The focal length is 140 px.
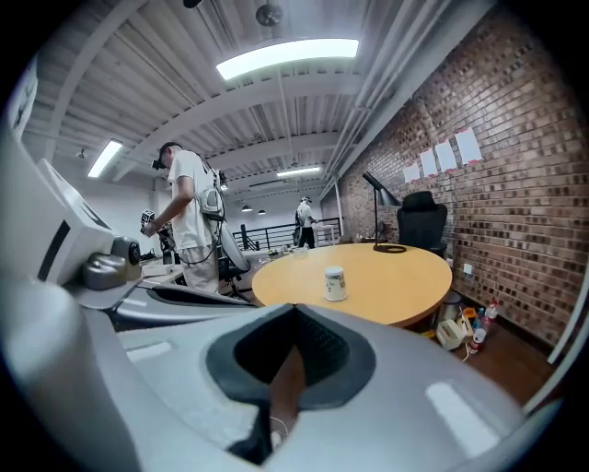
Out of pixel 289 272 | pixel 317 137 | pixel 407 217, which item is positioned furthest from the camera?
pixel 317 137

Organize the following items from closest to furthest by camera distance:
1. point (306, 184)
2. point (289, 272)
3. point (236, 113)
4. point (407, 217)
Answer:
point (289, 272), point (407, 217), point (236, 113), point (306, 184)

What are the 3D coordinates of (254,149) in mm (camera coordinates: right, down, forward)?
(-987, -2055, 2962)

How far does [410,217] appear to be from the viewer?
3.765 feet

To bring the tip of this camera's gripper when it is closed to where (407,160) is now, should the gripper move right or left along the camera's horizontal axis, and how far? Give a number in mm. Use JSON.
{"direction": "right", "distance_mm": 1573}

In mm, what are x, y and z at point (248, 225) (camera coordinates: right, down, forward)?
(-1935, -400, 5477)

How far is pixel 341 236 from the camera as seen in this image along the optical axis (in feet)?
15.971

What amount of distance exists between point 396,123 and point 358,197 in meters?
2.149

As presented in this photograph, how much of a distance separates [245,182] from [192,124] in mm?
3309

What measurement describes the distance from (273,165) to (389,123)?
3.491 m

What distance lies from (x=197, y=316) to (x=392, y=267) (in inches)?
26.99

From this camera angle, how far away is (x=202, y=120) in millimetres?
1463

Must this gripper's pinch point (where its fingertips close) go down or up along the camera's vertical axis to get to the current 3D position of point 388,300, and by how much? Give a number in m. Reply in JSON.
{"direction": "down", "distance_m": 0.133}

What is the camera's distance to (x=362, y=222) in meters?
3.518

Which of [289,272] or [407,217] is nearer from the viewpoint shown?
[289,272]

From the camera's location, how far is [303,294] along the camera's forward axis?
461mm

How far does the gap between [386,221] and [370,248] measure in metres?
1.878

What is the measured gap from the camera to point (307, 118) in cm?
230.2

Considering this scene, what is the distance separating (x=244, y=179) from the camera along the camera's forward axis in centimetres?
473.3

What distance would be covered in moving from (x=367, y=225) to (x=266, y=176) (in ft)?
12.244

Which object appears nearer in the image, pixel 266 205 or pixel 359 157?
pixel 359 157

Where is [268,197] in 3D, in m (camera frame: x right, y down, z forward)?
(-1.069, -1.473, 5.292)

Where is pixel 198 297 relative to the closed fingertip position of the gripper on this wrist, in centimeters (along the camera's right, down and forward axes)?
(-7.4, -0.1, -1.0)

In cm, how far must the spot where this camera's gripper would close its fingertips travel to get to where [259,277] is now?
64.3

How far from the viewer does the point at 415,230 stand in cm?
110.0

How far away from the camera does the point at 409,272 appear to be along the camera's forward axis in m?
0.457

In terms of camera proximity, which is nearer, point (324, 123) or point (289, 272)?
point (289, 272)
